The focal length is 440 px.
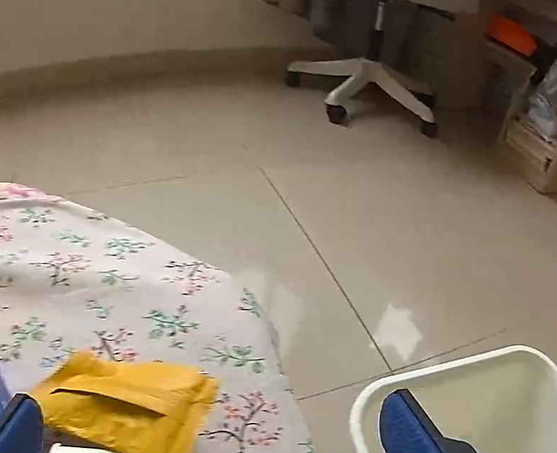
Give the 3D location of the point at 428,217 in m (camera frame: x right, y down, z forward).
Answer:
(0.350, -0.026, 0.983)

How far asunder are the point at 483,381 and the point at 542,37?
1574mm

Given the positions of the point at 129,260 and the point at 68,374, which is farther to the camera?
the point at 129,260

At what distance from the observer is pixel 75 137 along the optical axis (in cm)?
110.8

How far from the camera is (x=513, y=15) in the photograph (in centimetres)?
145.6

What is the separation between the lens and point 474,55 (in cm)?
155.4

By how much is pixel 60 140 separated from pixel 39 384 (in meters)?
1.001

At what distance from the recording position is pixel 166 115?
4.113 feet

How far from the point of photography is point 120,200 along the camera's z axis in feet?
2.935

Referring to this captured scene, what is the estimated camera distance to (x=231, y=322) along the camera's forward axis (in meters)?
0.330

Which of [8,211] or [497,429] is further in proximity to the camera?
[8,211]

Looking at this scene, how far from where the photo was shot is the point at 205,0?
1440 mm

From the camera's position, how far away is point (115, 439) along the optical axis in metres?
0.199

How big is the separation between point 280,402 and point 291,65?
1456 millimetres

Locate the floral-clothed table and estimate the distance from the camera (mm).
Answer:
(107, 264), 372 mm

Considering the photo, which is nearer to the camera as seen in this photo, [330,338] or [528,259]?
[330,338]

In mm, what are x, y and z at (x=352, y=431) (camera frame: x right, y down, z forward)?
(53, 133, 266)

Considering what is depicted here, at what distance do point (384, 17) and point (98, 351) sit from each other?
4.736 feet
